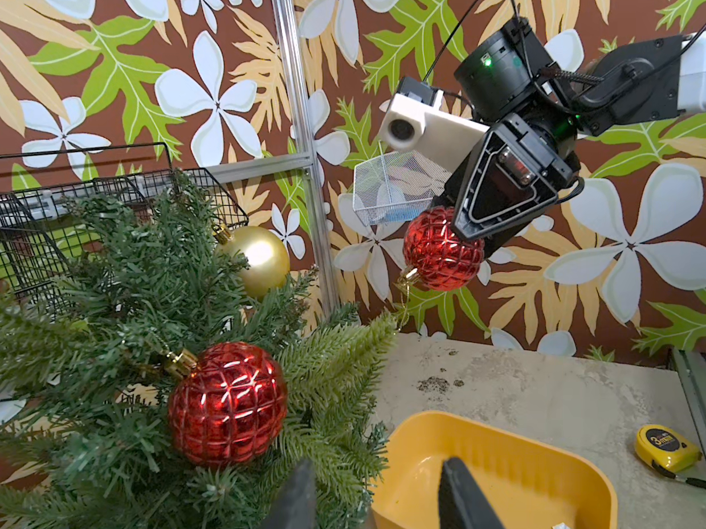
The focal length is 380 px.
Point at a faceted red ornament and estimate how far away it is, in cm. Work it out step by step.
Position in the image: (227, 404)
Endpoints: (188, 374), (272, 441)
Span in the image = √((272 - 188)² + (441 - 374)²) = 107 px
Real span ≈ 4.8 cm
Depth = focal length · real span / span in the image = 380 · 4.8 / 107 = 17.0 cm
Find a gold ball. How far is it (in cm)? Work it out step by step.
Position in the image: (253, 241)
Endpoints: (238, 228), (276, 287)
Span in the image = √((276 - 238)² + (287 - 228)²) = 70 px
Real span ≈ 4.9 cm
Depth = focal length · real span / span in the image = 380 · 4.9 / 70 = 26.6 cm
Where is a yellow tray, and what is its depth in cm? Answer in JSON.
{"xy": [542, 485], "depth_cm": 45.0}
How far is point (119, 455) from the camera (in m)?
0.16
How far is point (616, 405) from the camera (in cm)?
58.2
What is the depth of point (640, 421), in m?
0.55
